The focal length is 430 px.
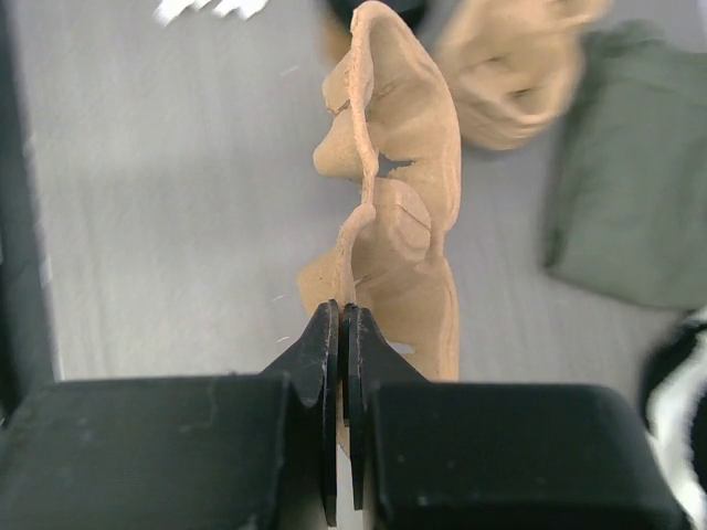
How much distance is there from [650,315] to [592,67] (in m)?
0.249

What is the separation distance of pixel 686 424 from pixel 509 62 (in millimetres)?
347

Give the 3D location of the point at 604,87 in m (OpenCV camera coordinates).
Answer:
(0.232, -0.164, 0.398)

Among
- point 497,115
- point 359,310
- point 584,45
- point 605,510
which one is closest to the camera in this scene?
point 605,510

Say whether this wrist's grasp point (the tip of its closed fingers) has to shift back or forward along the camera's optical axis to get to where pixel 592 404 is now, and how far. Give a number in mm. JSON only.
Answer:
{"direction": "back", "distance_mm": 115}

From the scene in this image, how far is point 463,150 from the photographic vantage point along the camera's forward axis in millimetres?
403

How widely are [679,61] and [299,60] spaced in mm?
361

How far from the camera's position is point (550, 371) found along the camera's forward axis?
399mm

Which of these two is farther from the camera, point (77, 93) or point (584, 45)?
point (584, 45)

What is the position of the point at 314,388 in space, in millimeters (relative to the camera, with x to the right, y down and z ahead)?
(-8, 23, 79)

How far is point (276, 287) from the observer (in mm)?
362

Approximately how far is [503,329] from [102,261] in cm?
34.6

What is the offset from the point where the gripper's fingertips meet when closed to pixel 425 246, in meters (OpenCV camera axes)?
(0.032, -0.025, 0.029)

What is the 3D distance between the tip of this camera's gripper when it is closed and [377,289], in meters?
0.037

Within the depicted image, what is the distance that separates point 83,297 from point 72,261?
3.0cm

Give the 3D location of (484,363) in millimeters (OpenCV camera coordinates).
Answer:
(116, 89, 389)

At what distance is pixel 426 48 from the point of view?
1.332 feet

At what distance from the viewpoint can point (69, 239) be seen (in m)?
0.337

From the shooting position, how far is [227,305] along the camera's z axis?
354mm

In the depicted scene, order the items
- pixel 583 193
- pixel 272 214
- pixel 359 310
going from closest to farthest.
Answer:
pixel 359 310 < pixel 272 214 < pixel 583 193

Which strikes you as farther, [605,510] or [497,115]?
[497,115]

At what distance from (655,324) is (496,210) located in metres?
0.199

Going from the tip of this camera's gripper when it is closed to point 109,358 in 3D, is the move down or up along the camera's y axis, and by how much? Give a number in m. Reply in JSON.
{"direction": "down", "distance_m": 0.055}

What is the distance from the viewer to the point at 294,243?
1.207 feet

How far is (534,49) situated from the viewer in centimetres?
35.4

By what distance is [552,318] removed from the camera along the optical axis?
1.328ft

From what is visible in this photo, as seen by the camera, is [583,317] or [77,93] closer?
[77,93]
